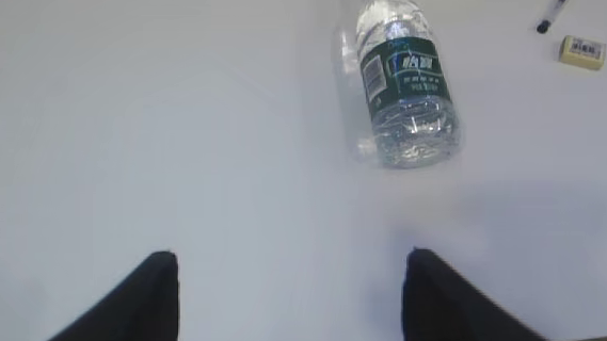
- How should I move, left or right, to get my gripper in line with the small eraser @ (581, 52)?
- Right.
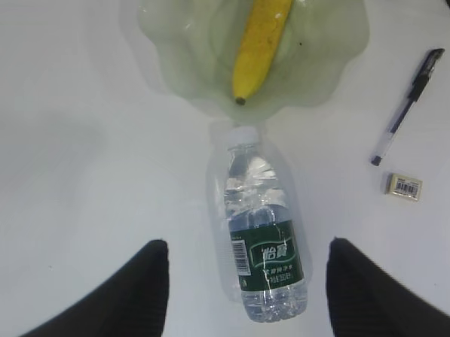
- How should I move, left or right, to get my gripper in line with the bottle @ (264, 241)?
- Right.
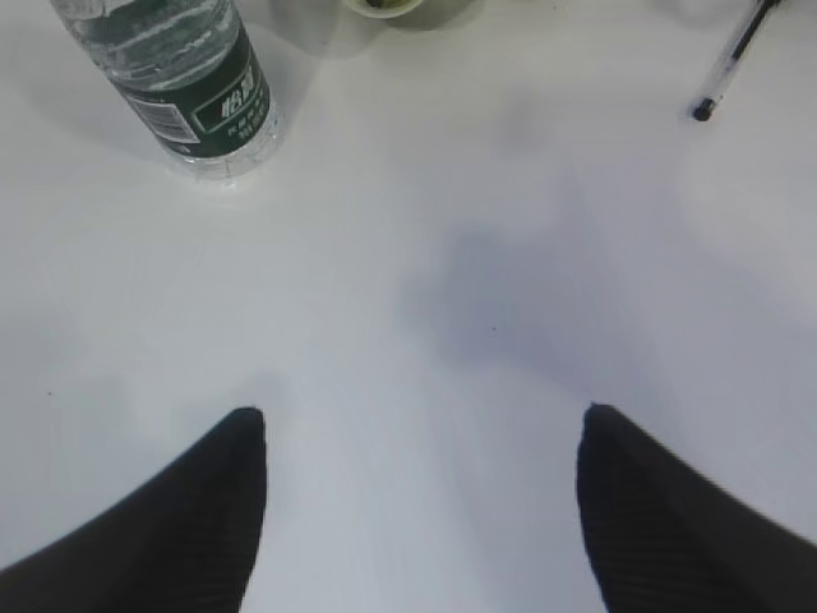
- How should I move, left or right, to get my gripper in line with the bottle @ (180, 60)?
- Left.
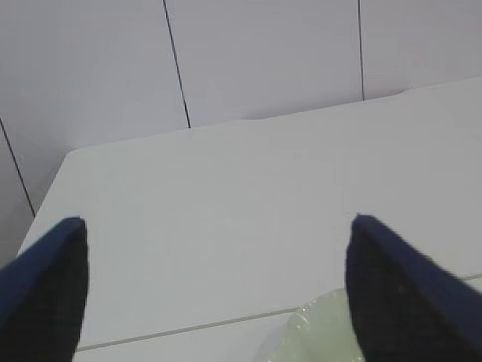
- How should I move, left or right, to get my gripper in line with the pale green plate @ (318, 346)?
- Right.
